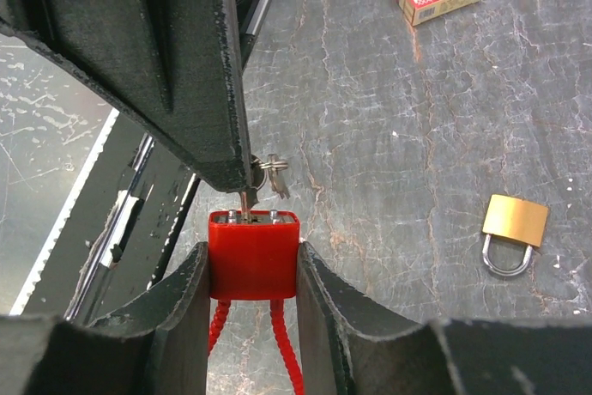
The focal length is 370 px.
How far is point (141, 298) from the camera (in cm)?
9.0
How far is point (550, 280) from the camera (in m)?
0.254
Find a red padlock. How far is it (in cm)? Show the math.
Position in the image: (252, 248)
Edge pixels: (254, 210), (254, 300)
Span in pixels = 300 - 210 = 90 px
Physical span ~ 3.3 cm
Depth = focal length * physical span / span in pixels = 370 * 3.3 / 90 = 13.6 cm
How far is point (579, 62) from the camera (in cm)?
30.6
